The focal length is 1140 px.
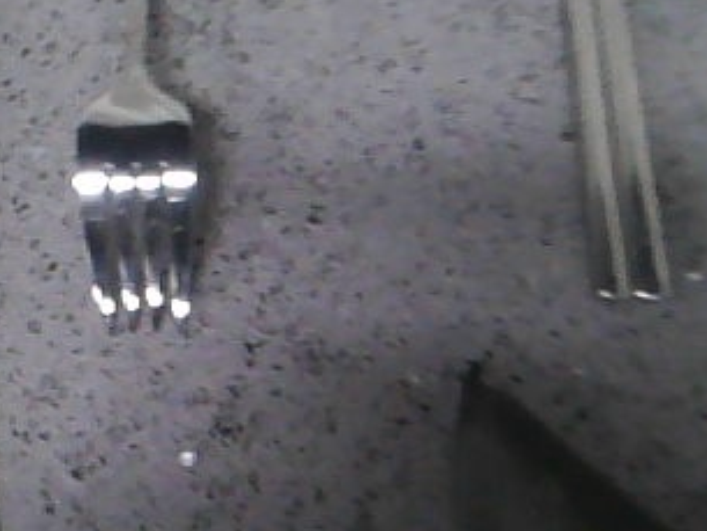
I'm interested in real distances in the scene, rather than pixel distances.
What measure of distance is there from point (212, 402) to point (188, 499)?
0.019m

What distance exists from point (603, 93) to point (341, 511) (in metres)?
0.100

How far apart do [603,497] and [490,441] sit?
0.46 inches

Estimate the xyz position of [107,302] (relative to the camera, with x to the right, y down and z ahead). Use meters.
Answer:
(-0.050, 0.008, 0.230)

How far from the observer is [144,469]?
0.226m

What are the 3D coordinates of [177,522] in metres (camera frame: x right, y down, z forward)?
(-0.034, 0.050, 0.225)

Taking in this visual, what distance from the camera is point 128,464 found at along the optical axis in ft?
0.741

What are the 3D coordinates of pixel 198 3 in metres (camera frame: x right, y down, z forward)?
(-0.034, -0.057, 0.245)

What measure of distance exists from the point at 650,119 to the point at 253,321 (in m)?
0.092

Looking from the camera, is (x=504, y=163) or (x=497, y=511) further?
(x=504, y=163)

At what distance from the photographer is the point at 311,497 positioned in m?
0.227

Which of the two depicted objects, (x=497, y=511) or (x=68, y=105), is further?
(x=68, y=105)

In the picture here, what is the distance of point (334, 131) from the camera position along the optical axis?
24.2 centimetres

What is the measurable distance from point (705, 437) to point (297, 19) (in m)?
0.117

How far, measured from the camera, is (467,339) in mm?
235

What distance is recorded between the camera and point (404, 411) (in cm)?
23.1

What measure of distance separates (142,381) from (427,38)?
3.72 inches

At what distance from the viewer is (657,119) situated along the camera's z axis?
246 mm

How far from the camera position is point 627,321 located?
238 mm

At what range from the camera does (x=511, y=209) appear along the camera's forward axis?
0.789 ft
